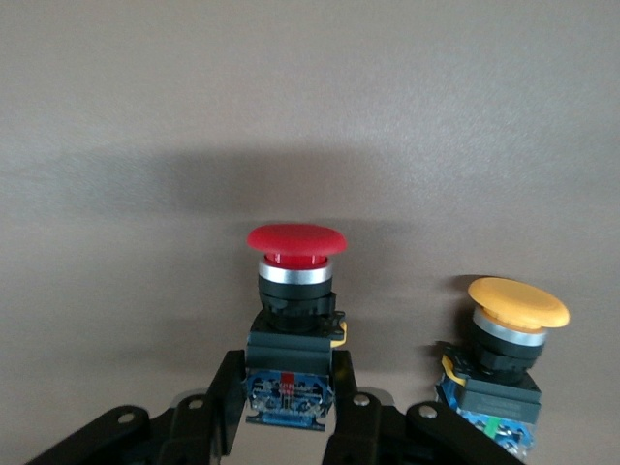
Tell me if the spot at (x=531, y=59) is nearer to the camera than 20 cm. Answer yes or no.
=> Yes
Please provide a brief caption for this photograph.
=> A black gripper is positioned around one of two mushroom-head push-button switches on a plain grey surface.
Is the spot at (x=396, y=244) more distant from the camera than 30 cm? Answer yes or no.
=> No
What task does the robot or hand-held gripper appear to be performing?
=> Grasping the red-capped switch
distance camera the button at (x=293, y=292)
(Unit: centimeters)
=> 14.0 cm
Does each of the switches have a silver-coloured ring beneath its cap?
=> Yes, each switch has a silver-coloured ring beneath its cap.
